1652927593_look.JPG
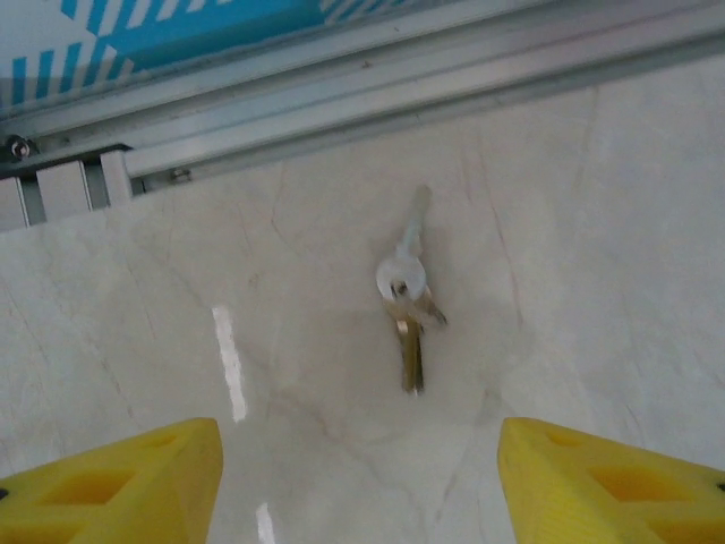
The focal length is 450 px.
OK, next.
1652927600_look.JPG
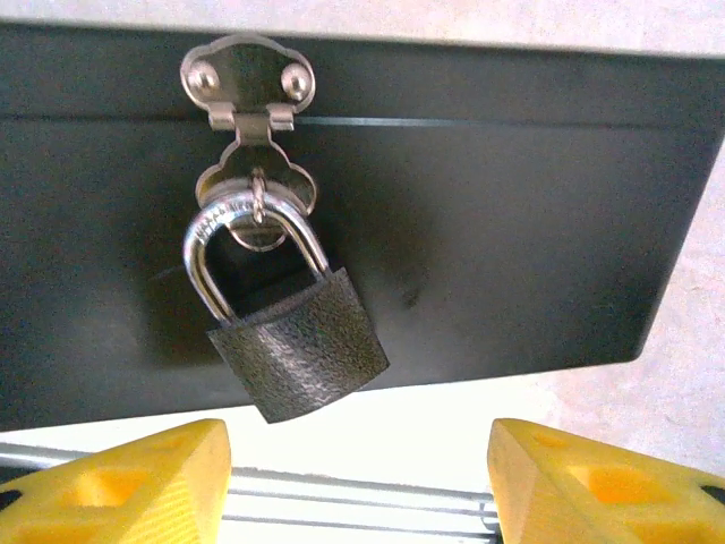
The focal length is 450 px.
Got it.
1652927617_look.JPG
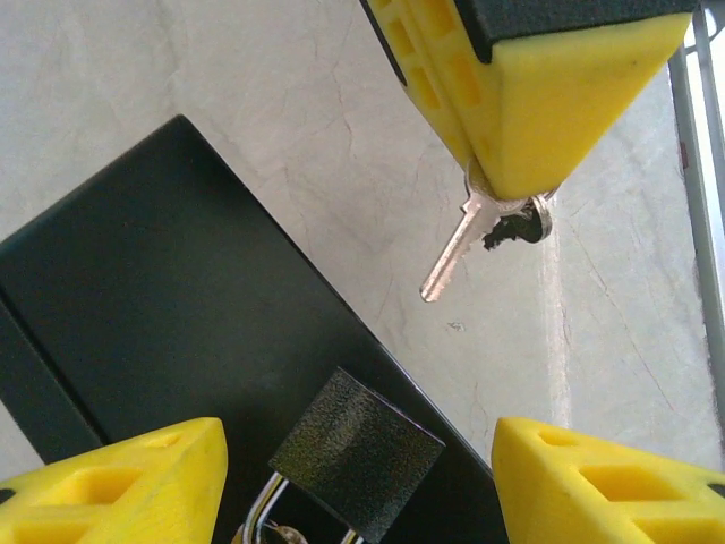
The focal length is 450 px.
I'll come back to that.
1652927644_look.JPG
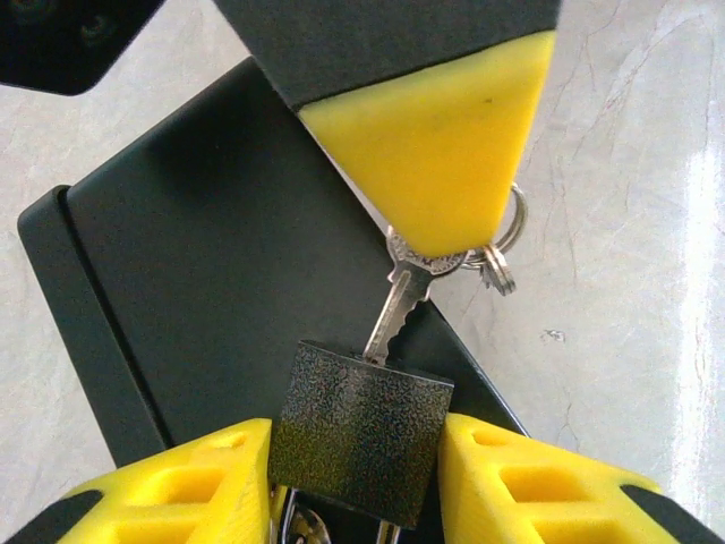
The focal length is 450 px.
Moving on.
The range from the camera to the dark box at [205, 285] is 11.3 centimeters.
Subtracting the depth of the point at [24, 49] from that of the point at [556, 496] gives -2.7 centimeters.
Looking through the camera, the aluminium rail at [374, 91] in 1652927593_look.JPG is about 16.1 centimeters away.
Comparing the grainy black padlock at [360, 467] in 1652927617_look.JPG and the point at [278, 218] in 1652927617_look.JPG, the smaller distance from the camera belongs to the grainy black padlock at [360, 467] in 1652927617_look.JPG.
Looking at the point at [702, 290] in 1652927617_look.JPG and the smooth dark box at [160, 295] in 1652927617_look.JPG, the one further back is the point at [702, 290] in 1652927617_look.JPG.
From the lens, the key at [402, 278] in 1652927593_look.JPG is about 15.0 centimeters away.
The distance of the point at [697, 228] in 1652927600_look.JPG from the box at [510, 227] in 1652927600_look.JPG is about 33.0 centimeters.
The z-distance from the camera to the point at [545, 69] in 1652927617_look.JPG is 6.9 centimeters.
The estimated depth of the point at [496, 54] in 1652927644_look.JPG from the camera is 5.5 centimeters.
